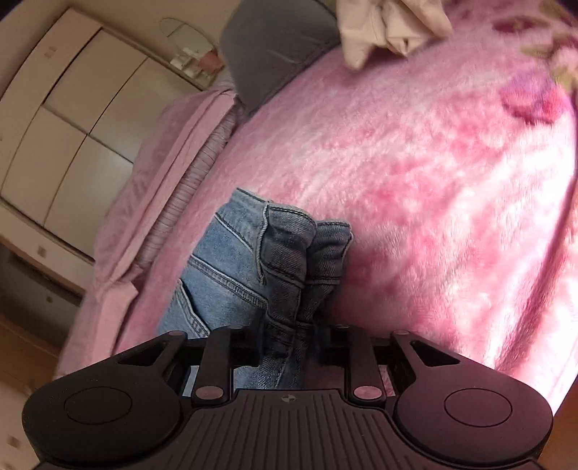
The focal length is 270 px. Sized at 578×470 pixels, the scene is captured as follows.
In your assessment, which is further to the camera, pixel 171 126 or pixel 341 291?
pixel 171 126

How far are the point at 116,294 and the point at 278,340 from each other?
2.378 feet

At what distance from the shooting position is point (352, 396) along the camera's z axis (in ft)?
0.181

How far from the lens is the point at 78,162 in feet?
4.953

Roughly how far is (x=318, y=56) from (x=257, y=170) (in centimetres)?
32.1

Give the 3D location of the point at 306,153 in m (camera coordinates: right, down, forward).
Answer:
(0.026, -0.122, 0.323)

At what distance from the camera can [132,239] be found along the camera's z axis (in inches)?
27.22

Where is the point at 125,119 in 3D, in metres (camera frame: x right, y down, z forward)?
(-1.200, -0.976, 1.567)

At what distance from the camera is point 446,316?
10.9cm

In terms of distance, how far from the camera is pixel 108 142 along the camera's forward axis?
1571 millimetres

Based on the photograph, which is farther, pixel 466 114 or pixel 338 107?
pixel 338 107

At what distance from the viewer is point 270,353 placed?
132mm

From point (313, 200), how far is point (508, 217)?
0.177 metres

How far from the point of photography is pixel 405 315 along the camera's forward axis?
0.413 ft

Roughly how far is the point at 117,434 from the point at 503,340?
13.6 cm

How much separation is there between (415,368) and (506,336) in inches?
2.51

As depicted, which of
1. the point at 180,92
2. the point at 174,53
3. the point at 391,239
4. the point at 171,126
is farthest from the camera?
the point at 180,92

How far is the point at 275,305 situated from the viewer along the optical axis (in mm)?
139

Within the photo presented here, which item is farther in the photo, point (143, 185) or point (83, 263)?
point (83, 263)

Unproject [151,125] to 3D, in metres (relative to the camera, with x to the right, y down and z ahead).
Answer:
(-1.010, -0.928, 1.670)

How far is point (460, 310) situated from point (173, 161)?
75.6 centimetres

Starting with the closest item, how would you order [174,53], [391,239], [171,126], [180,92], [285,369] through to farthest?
[285,369] → [391,239] → [171,126] → [174,53] → [180,92]

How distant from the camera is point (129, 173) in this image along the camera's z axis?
5.646ft
